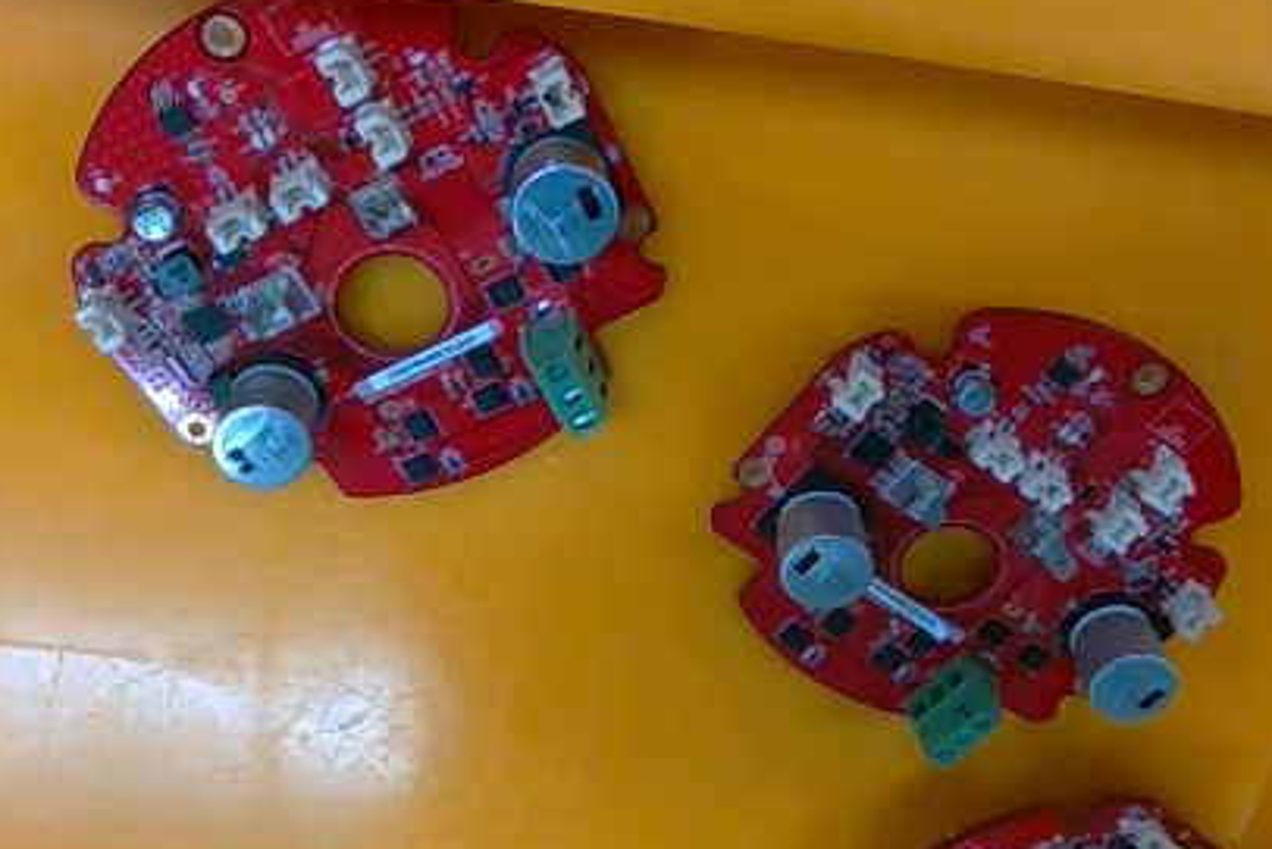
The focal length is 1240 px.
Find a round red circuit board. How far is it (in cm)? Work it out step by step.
Location: (1047, 443)
Opposite edges: (735, 495), (1195, 526)
Apparent size = sqrt((1195 - 735)^2 + (526 - 495)^2) = 461 px
Physical size ≈ 8.3 cm
Distance from the camera = focal length * physical size / apparent size = 1240 * 8.3 / 461 = 22.3 cm
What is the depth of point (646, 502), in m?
0.231
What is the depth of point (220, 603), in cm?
23.6
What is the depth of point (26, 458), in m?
0.223
